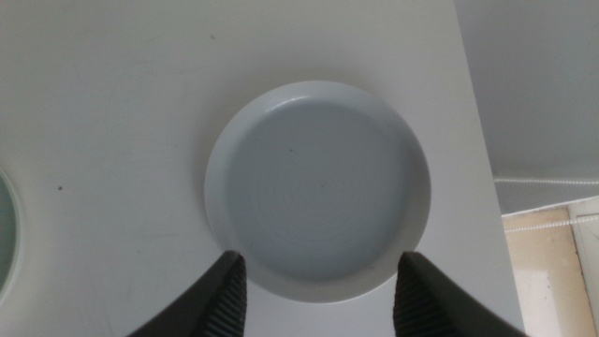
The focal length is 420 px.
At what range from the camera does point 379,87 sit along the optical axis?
38.7cm

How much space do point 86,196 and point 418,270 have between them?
342 mm

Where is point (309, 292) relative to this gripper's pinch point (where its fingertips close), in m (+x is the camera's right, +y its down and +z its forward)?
(0.001, 0.068, 0.220)

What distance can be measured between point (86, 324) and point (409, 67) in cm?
35.5

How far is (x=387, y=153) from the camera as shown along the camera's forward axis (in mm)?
371

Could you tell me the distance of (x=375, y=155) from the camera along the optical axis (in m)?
0.370

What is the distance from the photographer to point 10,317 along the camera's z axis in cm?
34.6

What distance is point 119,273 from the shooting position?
354 mm

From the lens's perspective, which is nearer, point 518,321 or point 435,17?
point 518,321

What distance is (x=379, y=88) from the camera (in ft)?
1.269

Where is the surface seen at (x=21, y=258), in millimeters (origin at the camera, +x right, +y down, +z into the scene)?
(-228, 75, 349)

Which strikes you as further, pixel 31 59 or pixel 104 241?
pixel 31 59

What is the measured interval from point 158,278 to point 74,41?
0.780 feet

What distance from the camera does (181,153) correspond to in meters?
0.378

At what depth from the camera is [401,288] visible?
111 mm

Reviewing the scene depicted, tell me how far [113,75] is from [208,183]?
0.474ft

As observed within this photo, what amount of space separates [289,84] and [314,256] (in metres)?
0.148

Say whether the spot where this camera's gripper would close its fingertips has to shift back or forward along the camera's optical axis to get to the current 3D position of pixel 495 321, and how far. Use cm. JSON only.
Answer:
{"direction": "back", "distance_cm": 3.7}

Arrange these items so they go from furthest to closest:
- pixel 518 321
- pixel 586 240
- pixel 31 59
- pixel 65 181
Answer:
pixel 586 240 → pixel 31 59 → pixel 65 181 → pixel 518 321

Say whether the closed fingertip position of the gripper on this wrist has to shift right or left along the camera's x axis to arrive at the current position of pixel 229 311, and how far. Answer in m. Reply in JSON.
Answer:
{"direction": "left", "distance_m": 0.023}

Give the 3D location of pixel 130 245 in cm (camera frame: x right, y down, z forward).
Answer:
(-14.3, 6.6, 35.9)

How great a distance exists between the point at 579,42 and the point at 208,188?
45.1 centimetres

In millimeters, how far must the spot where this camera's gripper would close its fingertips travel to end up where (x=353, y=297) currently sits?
230

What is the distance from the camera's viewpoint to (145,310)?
0.348 meters

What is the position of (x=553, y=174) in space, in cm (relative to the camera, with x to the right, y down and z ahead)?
(34.1, 1.0, 57.2)

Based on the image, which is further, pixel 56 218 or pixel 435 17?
pixel 435 17

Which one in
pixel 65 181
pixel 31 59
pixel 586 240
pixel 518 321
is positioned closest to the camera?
pixel 518 321
